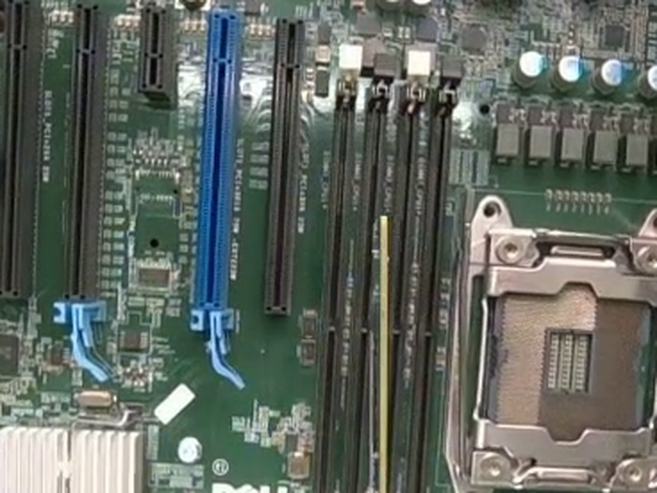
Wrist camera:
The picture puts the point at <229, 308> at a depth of 22.6 cm.
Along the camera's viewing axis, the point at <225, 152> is 22.2 cm out.
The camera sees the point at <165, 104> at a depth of 22.9 cm.
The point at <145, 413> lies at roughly 22.3 cm from the camera.
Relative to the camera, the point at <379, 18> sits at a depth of 23.2 cm.
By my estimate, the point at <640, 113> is 23.3 cm from the camera.
